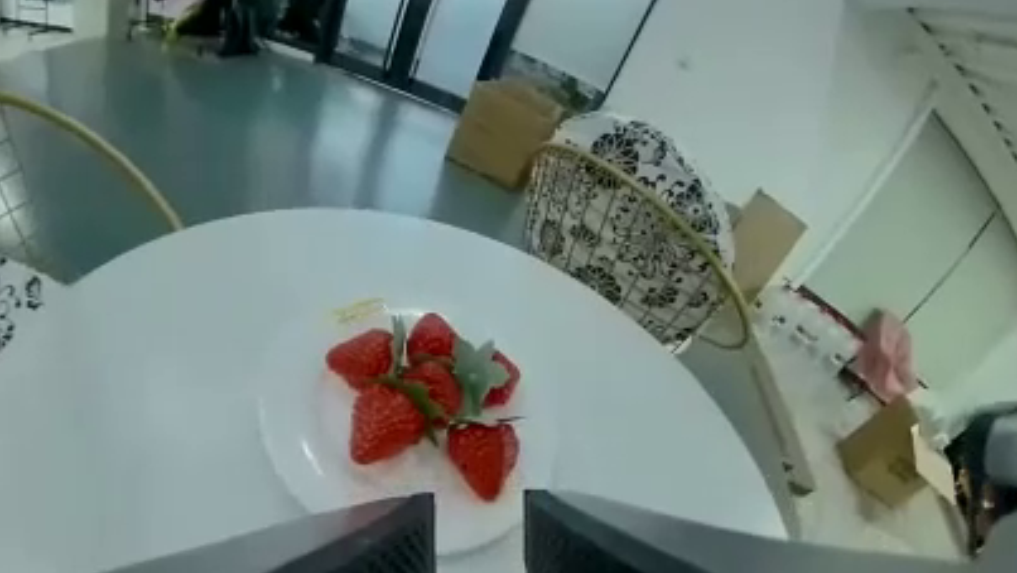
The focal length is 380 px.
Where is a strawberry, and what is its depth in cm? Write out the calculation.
Pixel: (483, 455)
Edges: (452, 461), (516, 461)
Span in pixels = 516 - 452 = 64 px
Real span ~ 2.7 cm
Depth = focal length * real span / span in pixels = 380 * 2.7 / 64 = 16.0 cm
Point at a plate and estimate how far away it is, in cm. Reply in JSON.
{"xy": [304, 405], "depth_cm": 16.4}
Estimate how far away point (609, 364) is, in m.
0.283
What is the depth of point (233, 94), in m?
2.181
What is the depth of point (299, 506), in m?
0.137
